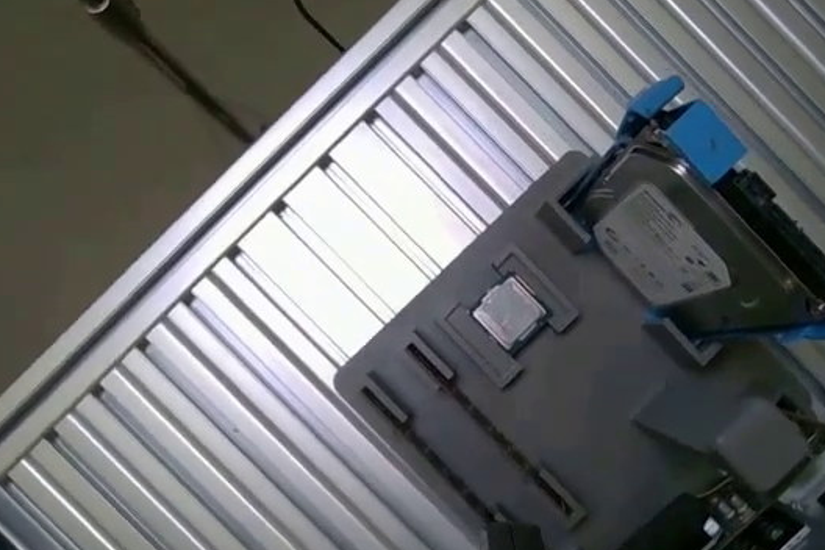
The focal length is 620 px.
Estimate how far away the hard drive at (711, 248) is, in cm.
25.5
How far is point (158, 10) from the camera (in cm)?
102.5
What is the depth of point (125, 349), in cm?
37.5
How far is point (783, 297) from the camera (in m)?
0.238
